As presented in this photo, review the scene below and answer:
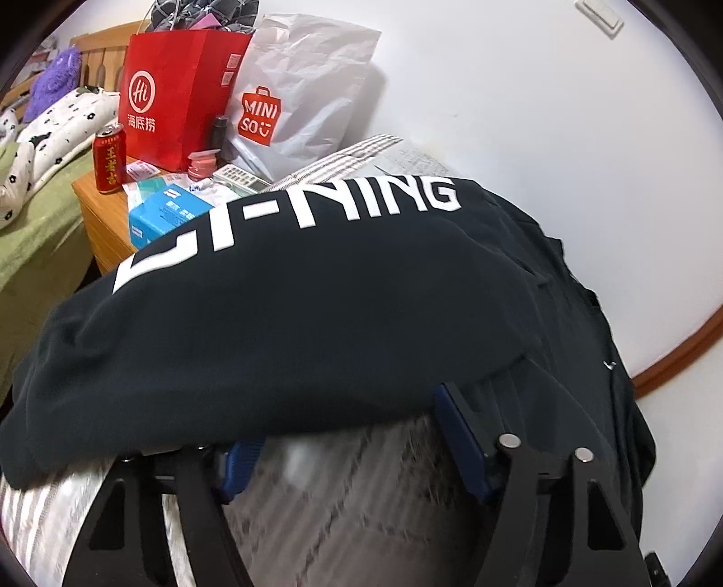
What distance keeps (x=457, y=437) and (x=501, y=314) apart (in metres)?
0.117

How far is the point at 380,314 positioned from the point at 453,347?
0.145 feet

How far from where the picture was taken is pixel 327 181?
206mm

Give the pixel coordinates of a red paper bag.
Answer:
(176, 95)

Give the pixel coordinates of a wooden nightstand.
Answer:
(97, 217)

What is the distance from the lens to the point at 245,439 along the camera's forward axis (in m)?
0.078

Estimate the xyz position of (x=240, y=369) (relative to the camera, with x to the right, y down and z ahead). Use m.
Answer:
(-0.042, 0.021, 0.094)

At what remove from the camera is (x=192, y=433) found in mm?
69

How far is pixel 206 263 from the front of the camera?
0.114 metres

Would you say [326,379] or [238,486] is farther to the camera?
[326,379]

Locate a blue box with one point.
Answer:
[167,217]

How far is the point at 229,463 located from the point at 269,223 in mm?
121

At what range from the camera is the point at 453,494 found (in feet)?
0.386

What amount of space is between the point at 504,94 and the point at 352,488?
0.514m

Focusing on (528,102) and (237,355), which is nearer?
(237,355)

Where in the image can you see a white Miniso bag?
[294,100]

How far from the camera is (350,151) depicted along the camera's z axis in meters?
0.262

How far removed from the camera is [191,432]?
0.069m

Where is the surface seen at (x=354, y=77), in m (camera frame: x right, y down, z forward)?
(-0.003, -0.352, 0.311)

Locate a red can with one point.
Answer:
[109, 158]

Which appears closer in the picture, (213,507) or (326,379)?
(213,507)

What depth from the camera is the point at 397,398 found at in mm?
118
